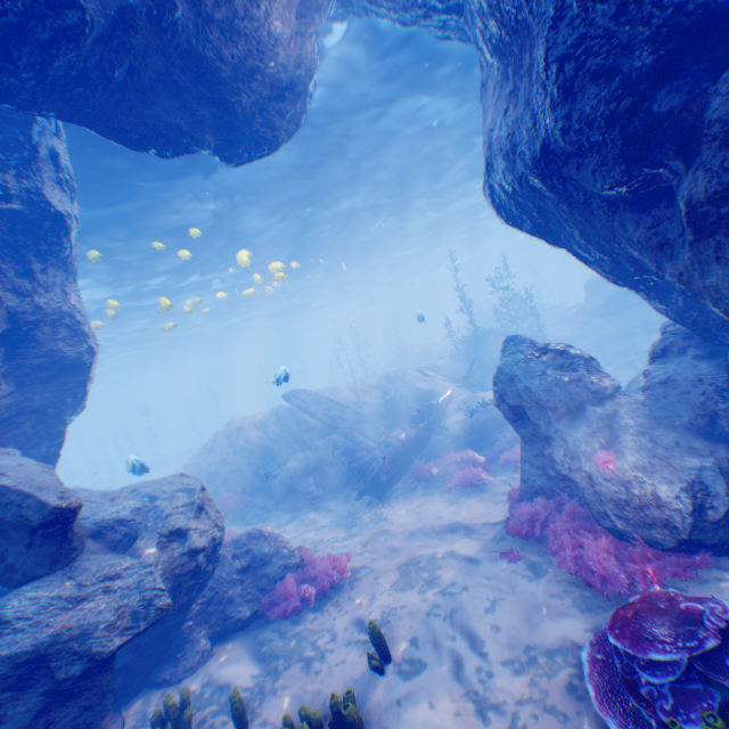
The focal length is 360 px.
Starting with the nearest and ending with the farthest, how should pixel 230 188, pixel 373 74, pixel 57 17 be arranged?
pixel 57 17, pixel 373 74, pixel 230 188

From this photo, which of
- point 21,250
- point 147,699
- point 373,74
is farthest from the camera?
point 373,74

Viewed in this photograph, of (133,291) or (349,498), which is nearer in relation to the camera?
(349,498)

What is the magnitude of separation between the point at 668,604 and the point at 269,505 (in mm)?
13525

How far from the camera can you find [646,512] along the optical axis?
521 cm

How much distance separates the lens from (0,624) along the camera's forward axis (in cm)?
451

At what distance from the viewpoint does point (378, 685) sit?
5.23 meters

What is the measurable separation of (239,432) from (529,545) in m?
14.9

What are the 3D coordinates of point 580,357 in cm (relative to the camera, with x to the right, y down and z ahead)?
(458, -16, 773)

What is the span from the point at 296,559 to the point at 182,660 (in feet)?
8.61

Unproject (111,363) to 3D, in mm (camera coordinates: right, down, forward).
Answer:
(-27465, -62, 39500)

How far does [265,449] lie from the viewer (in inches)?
703

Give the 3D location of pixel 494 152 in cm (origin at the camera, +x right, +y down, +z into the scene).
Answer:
(248, -403, 692)

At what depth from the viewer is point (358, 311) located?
254 ft

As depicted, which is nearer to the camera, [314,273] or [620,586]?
[620,586]

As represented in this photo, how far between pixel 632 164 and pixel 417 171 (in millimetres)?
17485

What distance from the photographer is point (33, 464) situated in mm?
5969

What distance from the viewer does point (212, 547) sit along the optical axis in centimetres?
691

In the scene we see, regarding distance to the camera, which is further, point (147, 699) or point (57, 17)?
point (147, 699)

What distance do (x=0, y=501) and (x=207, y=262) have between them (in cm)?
1943

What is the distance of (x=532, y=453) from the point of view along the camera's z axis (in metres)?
8.03

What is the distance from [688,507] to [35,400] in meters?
12.4

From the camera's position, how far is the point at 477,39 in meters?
6.96
